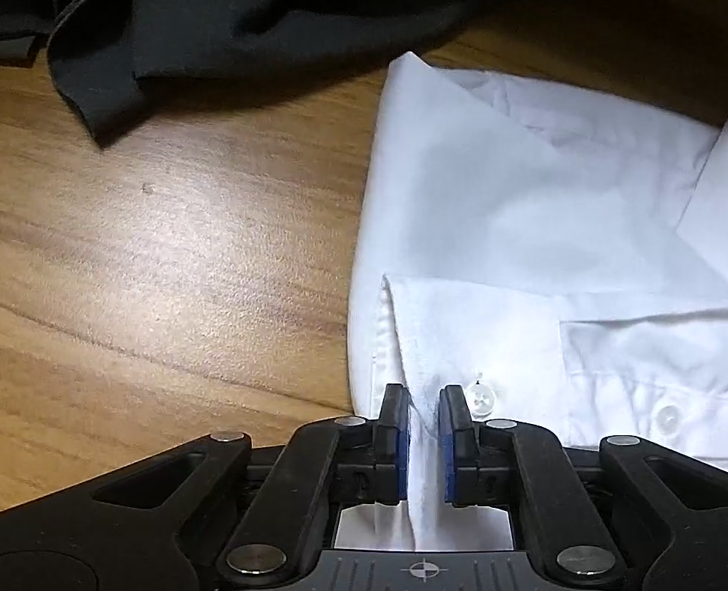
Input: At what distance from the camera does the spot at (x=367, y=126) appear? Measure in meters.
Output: It's about 0.214 meters away.
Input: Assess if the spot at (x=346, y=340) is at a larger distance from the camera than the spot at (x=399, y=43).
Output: No.
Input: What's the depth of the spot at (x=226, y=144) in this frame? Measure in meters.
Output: The spot at (x=226, y=144) sits about 0.200 meters away.
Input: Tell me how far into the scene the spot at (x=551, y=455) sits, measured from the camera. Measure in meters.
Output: The spot at (x=551, y=455) sits about 0.091 meters away.
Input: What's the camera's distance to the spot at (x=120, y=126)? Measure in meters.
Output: It's roughly 0.192 meters from the lens.
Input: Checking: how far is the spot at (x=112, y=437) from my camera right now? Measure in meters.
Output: Depth: 0.166 meters.
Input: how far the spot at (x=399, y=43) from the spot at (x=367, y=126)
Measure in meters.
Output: Around 0.041 meters.
